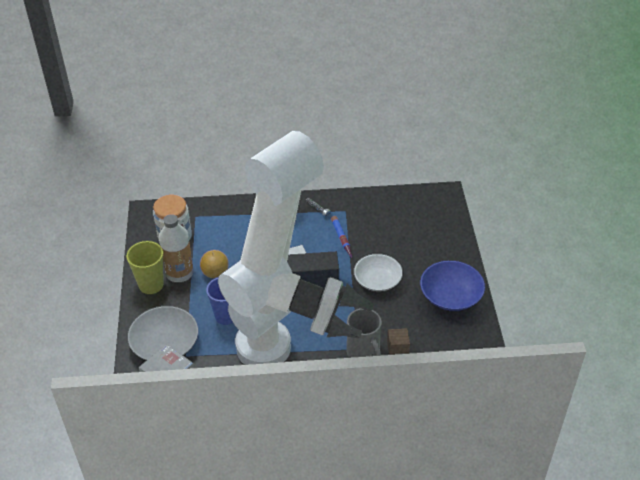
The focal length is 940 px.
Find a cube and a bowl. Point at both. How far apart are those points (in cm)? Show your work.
Cube: pixel (398, 341), depth ≈ 196.5 cm
Bowl: pixel (378, 272), depth ≈ 215.0 cm
Difference in the image plane ≈ 14.1 cm
Depth difference = 215.0 - 196.5 = 18.5 cm
Distance = √(difference in the image plane² + depth difference²) = √(14.1² + 18.5²) = 23.3 cm
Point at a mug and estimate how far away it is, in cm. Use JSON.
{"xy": [365, 341], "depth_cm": 192.0}
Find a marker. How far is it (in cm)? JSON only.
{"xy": [341, 234], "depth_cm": 221.7}
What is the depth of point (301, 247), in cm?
214.8
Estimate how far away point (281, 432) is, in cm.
161.0
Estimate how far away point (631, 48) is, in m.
3.81
